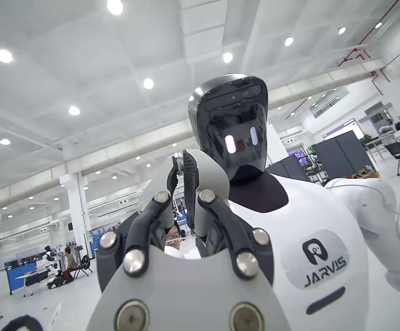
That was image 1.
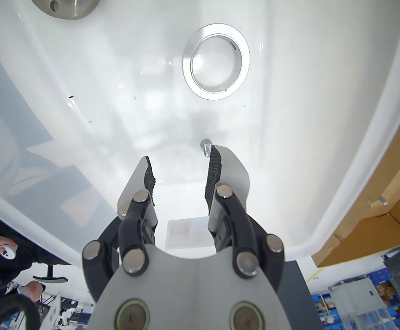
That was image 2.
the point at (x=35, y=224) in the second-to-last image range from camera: 5.84 m
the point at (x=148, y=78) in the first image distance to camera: 3.29 m
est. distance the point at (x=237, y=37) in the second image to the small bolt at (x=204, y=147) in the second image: 0.10 m
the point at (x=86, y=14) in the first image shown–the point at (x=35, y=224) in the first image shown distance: 7.77 m
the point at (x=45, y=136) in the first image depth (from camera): 3.85 m
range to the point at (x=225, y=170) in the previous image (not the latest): 0.32 m
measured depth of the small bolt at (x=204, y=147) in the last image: 0.16 m
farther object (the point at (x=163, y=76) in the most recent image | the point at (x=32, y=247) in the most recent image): the point at (x=32, y=247) in the most recent image
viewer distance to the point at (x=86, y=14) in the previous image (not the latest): 2.08 m
